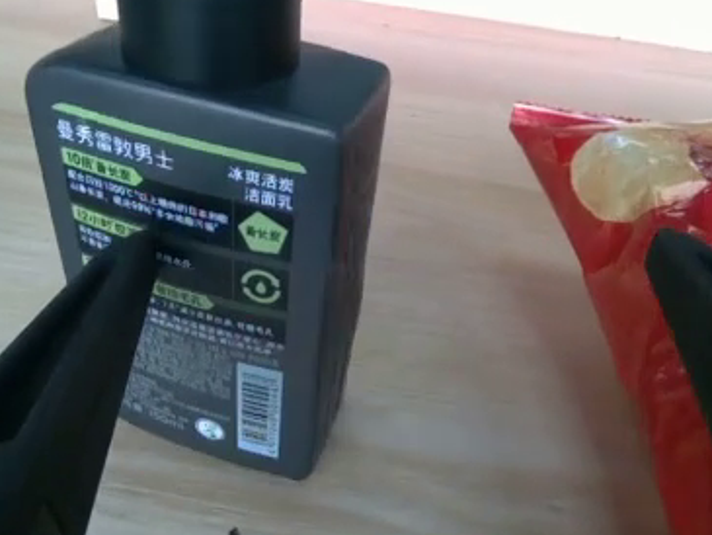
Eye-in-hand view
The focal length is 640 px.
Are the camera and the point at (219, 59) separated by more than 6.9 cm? Yep
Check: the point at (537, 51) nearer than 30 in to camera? Yep
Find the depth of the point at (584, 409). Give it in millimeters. 191 mm
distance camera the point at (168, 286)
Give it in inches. 5.2 in
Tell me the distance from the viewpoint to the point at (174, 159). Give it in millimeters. 115 mm
